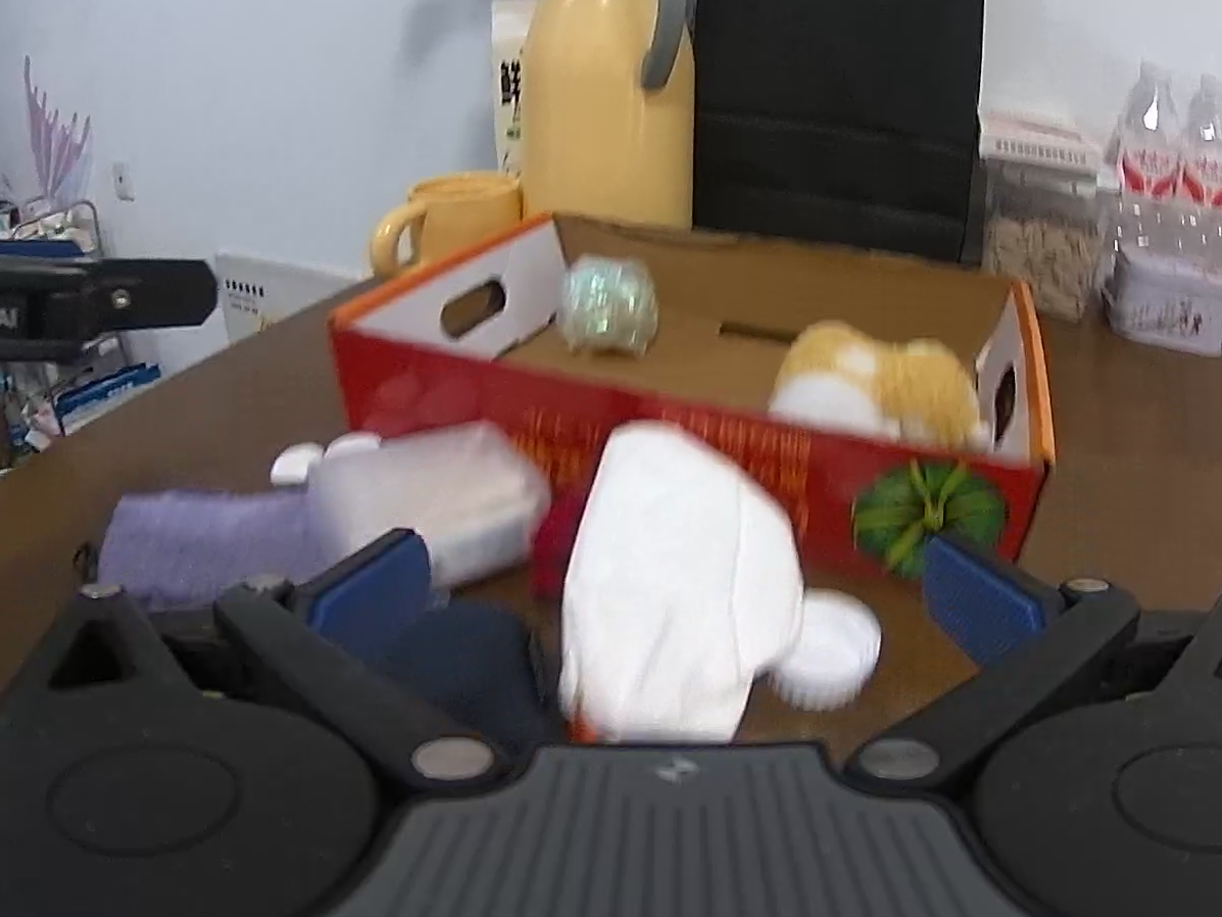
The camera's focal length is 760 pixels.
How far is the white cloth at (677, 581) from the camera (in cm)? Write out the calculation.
Physical size ≈ 8.0 cm
Endpoints: (566, 579), (802, 585)
Apparent size = √((802 − 566)² + (585 − 579)²) = 236 px
Depth = focal length × physical size / apparent size = 760 × 8.0 / 236 = 25.8 cm
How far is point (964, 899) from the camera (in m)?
0.040
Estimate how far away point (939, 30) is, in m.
0.544
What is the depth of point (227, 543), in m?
0.260
